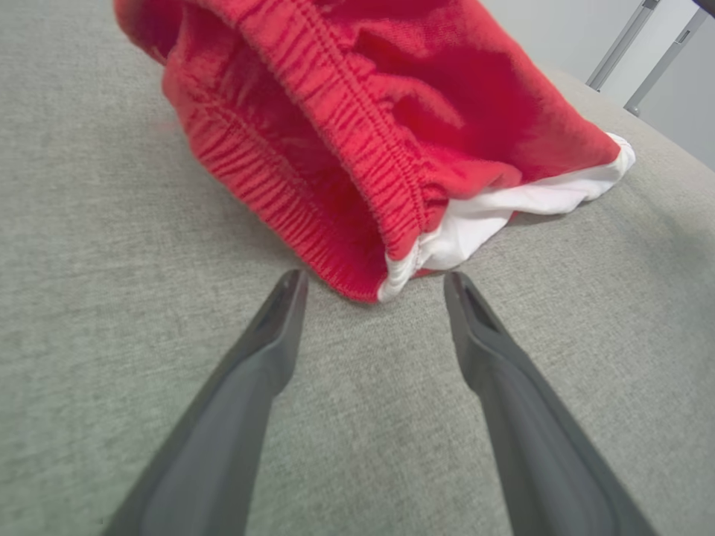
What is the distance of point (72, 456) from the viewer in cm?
8.8

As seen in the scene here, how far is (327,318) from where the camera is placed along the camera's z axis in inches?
4.89

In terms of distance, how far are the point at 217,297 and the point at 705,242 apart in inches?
13.07

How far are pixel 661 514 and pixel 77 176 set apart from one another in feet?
0.768

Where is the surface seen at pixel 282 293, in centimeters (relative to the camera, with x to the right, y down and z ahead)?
(-1.9, 0.6, 9.4)

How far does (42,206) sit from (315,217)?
0.291 feet

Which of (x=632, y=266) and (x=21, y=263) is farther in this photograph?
(x=632, y=266)

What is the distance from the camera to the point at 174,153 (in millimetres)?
150

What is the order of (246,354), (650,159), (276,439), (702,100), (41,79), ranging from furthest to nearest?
1. (702,100)
2. (650,159)
3. (41,79)
4. (276,439)
5. (246,354)

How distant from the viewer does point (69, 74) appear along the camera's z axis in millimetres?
165

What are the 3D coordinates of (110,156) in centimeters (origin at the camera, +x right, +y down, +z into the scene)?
(-9.2, -4.2, 14.0)

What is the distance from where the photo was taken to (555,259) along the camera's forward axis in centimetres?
17.6

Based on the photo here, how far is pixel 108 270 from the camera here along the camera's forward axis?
114mm

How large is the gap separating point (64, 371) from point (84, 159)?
0.264 ft

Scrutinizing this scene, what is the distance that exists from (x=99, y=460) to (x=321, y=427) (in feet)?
0.174

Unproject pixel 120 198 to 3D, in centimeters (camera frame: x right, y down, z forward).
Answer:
(-8.2, -2.4, 13.0)

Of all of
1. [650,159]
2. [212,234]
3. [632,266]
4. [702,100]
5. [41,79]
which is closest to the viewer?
[212,234]

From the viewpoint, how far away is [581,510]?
1.94 inches

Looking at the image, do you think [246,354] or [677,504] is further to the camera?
[677,504]

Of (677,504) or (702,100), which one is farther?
(702,100)

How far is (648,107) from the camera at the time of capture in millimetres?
936

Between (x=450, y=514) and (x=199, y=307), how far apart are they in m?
0.095

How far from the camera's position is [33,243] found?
0.370 feet
